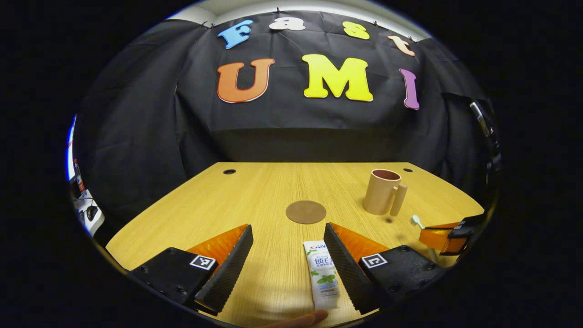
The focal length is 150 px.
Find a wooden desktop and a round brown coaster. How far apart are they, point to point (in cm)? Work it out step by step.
Wooden desktop: pixel (255, 191), depth ≈ 39.0 cm
Round brown coaster: pixel (305, 212), depth ≈ 29.7 cm
Offset in the image plane ≈ 13.3 cm
Depth offset = 39.0 - 29.7 = 9.3 cm
Distance = sqrt(offset in the image plane^2 + depth offset^2) = sqrt(13.3^2 + 9.3^2) = 16.2 cm
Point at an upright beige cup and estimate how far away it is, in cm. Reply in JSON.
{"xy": [382, 192], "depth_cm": 25.2}
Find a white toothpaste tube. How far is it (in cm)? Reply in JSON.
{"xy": [321, 273], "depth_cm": 13.8}
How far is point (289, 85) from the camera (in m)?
0.547
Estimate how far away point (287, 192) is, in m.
0.388
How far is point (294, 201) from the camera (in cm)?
34.3
